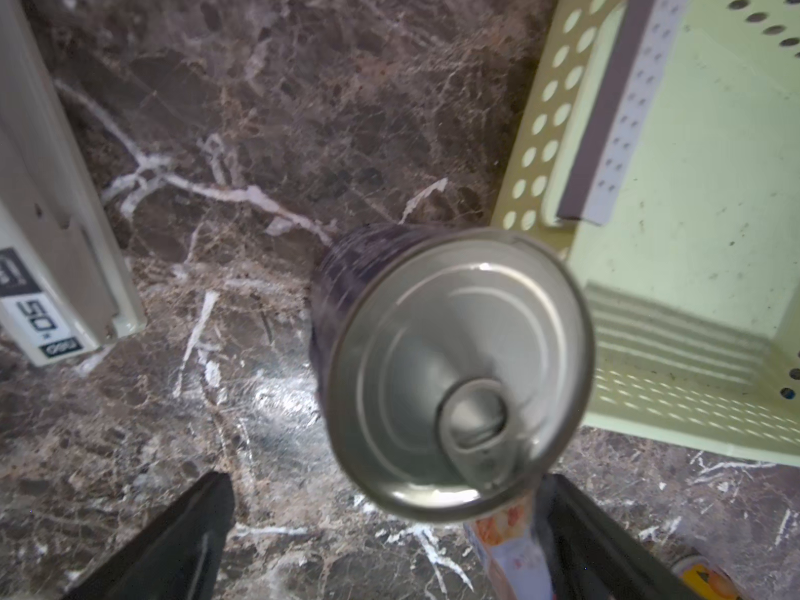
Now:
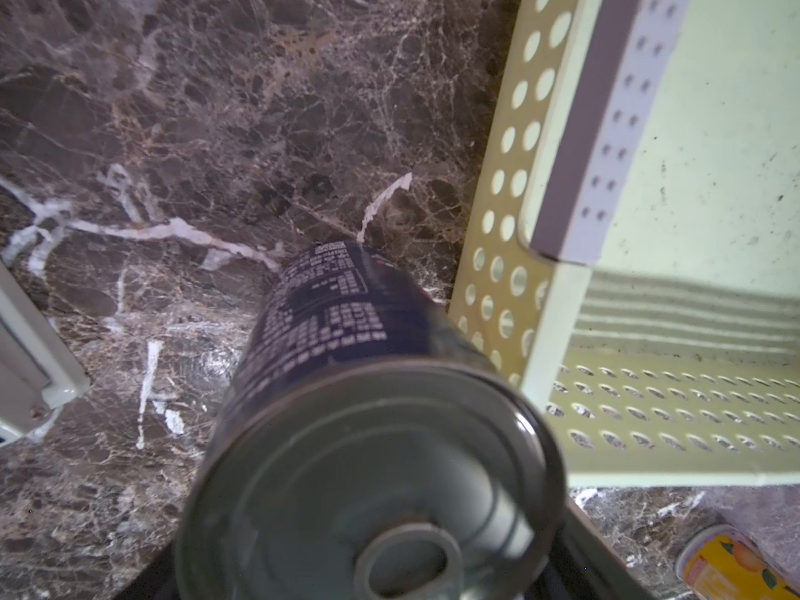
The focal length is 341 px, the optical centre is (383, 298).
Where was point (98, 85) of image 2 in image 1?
[215, 72]
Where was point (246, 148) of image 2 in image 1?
[320, 138]
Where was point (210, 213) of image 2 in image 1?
[282, 186]
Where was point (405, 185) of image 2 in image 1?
[441, 188]
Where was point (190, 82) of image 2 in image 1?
[286, 80]
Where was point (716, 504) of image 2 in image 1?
[691, 532]
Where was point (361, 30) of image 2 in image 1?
[421, 64]
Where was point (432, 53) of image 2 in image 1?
[471, 89]
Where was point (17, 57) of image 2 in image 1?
[158, 41]
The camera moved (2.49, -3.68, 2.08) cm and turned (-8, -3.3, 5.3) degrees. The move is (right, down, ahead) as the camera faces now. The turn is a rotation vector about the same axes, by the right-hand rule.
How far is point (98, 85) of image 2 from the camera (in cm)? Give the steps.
Same point in image 1: (215, 72)
Lens distortion: small, but non-square pixels can throw off triangulation
Depth by eye ≈ 11.9 cm
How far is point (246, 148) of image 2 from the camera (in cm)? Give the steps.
Same point in image 1: (320, 138)
Lens distortion: small, but non-square pixels can throw off triangulation
Depth by eye ≈ 13.3 cm
